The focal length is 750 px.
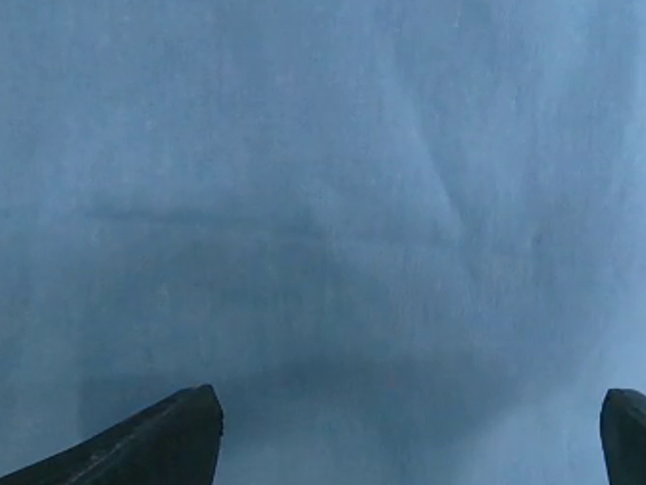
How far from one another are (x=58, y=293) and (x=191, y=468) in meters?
0.043

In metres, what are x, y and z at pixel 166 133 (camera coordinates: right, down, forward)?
(-0.029, -0.020, 0.150)

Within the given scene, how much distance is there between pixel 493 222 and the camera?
172mm

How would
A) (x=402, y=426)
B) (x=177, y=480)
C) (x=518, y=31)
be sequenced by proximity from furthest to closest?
(x=402, y=426)
(x=518, y=31)
(x=177, y=480)

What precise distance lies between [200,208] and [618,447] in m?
0.093

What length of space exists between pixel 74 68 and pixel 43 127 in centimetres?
1.2

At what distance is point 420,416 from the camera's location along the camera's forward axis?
181 millimetres

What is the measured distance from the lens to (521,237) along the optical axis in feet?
0.574

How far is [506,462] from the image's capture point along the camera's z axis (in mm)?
192

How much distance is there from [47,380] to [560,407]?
0.124 m

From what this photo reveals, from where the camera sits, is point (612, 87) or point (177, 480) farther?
point (612, 87)

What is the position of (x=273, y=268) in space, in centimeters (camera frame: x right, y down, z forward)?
(-1.0, 0.6, 16.2)

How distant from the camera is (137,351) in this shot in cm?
16.0

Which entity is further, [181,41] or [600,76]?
[600,76]

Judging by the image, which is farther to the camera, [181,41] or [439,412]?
[439,412]

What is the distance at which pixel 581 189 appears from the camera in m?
0.175

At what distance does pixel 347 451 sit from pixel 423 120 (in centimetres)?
7.9

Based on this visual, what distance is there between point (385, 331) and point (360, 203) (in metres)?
0.031

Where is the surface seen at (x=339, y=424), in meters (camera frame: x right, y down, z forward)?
(0.004, 0.043, 0.176)

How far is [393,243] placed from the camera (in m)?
0.168

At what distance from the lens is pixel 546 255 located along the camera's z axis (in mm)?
178

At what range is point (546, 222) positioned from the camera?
6.91 inches

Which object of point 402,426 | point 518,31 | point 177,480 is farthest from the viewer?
point 402,426
